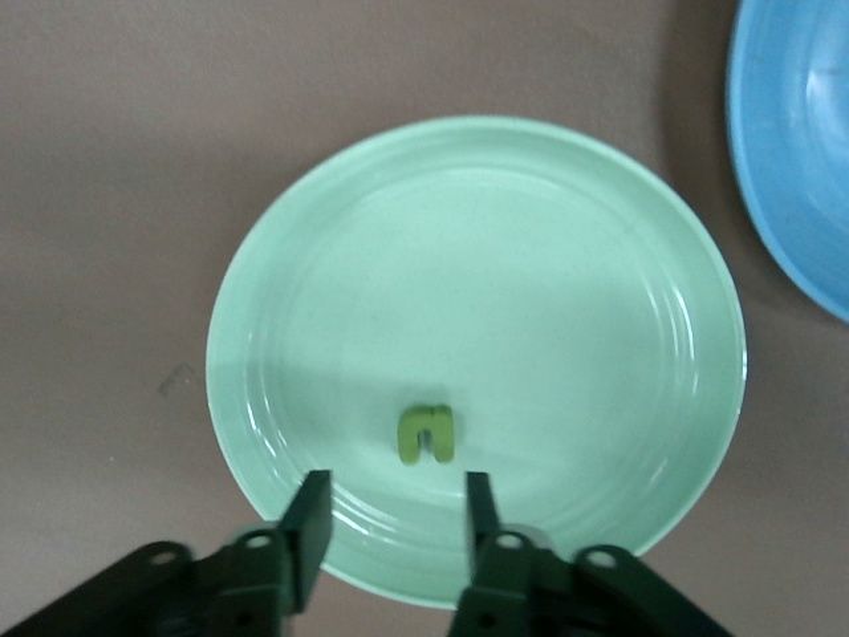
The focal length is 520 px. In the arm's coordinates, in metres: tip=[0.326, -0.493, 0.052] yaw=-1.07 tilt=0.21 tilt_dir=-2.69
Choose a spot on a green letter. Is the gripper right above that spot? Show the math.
Green letter: pixel (425, 418)
Where the gripper would land: (404, 441)
Offset right in the picture ≈ 0.009 m
Offset up in the picture ≈ 0.010 m
Picture right, in the arm's axes = (cos(yaw), sin(yaw)) = (cos(-1.07), sin(-1.07)) = (0.480, -0.877)
Picture up, in the arm's axes = (-sin(yaw), cos(yaw)) = (0.877, 0.480)
Move = offset right × picture right + offset up × picture up = 0.009 × (0.480, -0.877) + 0.010 × (0.877, 0.480) = (0.013, -0.003) m
Goal = tip + move = (0.326, -0.493) + (0.013, -0.003) = (0.339, -0.496) m
Length of the move = √(0.013² + (-0.003)²) = 0.013 m
Lined up (within 0.02 m)? 0.013 < 0.02, so yes
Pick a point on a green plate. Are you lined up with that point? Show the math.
Green plate: pixel (531, 238)
Where the gripper would land: (404, 441)
Offset right in the picture ≈ 0.050 m
Offset up in the picture ≈ 0.081 m
Picture right, in the arm's axes = (cos(yaw), sin(yaw)) = (cos(-1.07), sin(-1.07)) = (0.480, -0.877)
Picture up, in the arm's axes = (-sin(yaw), cos(yaw)) = (0.877, 0.480)
Move = offset right × picture right + offset up × picture up = 0.050 × (0.480, -0.877) + 0.081 × (0.877, 0.480) = (0.095, -0.005) m
Goal = tip + move = (0.326, -0.493) + (0.095, -0.005) = (0.421, -0.498) m
Length of the move = √(0.095² + (-0.005)²) = 0.095 m
Lined up (within 0.02 m)? 0.095 ≥ 0.02, so no
